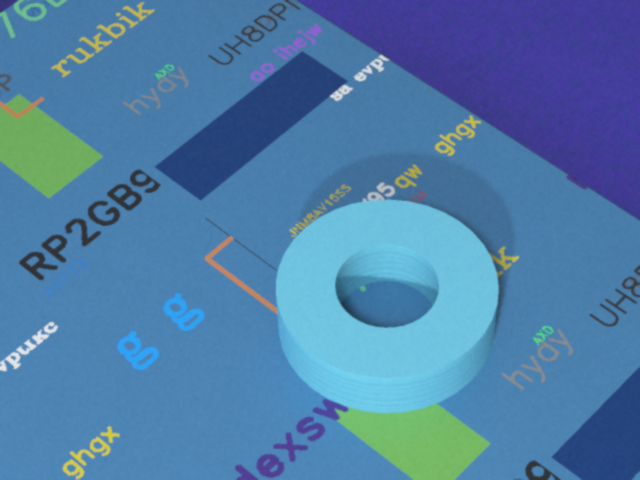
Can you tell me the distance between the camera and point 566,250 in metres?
0.579

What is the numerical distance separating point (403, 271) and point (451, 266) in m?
0.021

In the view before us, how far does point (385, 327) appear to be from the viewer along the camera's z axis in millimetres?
562

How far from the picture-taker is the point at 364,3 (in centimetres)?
186.1

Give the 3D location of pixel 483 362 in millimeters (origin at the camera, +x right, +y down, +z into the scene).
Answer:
(51, 38, 551)

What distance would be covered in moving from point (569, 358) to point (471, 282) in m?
0.039

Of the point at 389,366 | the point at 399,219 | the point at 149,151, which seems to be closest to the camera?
the point at 389,366

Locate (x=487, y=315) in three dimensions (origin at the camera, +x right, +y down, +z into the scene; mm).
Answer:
(51, 23, 540)

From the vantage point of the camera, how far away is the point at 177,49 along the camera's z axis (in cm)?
63.9

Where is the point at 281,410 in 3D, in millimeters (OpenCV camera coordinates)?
(-12, 52, 543)

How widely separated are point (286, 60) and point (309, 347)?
5.49 inches

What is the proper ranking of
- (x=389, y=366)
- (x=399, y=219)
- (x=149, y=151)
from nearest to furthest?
(x=389, y=366), (x=399, y=219), (x=149, y=151)

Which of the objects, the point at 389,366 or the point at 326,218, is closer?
the point at 389,366

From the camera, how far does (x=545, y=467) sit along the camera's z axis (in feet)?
1.735

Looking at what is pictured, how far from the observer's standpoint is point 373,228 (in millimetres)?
562

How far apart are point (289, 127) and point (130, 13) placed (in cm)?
8.2

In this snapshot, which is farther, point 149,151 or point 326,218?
point 149,151

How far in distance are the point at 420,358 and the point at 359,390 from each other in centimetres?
2.1

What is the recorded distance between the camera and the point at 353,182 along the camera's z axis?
59.9 centimetres

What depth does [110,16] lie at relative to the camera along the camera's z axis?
650 millimetres

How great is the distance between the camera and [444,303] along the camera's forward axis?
0.543 metres

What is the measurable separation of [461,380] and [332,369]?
4.1 centimetres

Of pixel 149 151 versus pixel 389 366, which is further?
pixel 149 151
